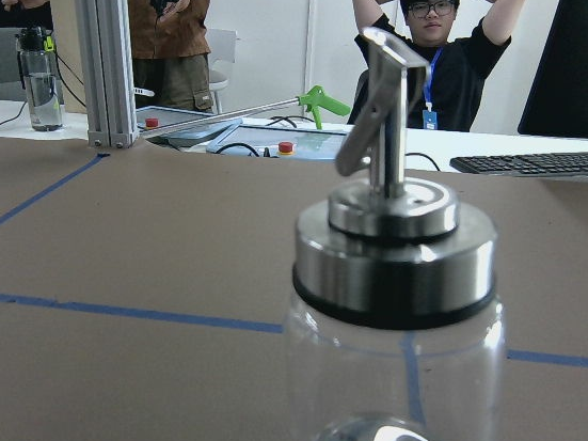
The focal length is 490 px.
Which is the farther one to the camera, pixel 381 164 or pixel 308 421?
pixel 308 421

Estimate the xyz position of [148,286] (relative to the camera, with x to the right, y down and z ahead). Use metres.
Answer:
(-0.117, 0.053, 0.397)

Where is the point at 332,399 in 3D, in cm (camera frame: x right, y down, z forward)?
(1.5, 7.2, 19.8)

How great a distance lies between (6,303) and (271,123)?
0.977 m

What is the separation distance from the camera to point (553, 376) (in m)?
0.323

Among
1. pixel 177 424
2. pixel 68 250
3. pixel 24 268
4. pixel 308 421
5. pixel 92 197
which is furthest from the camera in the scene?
pixel 92 197

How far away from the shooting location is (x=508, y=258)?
0.470 meters

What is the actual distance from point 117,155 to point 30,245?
265 millimetres

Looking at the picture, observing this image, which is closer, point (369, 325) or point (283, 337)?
point (369, 325)

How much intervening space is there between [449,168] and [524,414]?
810 millimetres

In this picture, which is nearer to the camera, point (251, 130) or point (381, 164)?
point (381, 164)

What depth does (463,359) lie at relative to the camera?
7.56 inches

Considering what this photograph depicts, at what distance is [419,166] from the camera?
1047 mm

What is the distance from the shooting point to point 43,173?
61.9 centimetres

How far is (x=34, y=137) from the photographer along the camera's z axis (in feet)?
3.724

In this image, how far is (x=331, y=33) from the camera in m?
2.421

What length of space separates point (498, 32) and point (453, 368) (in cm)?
172.8

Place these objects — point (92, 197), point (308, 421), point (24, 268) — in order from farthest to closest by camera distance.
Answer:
1. point (92, 197)
2. point (24, 268)
3. point (308, 421)

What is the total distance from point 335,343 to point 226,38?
2295 mm

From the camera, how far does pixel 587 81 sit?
0.736 m

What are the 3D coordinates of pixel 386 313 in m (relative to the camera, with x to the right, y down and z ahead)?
(0.033, 0.033, 0.174)

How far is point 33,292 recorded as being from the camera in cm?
38.3

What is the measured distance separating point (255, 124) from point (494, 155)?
565mm
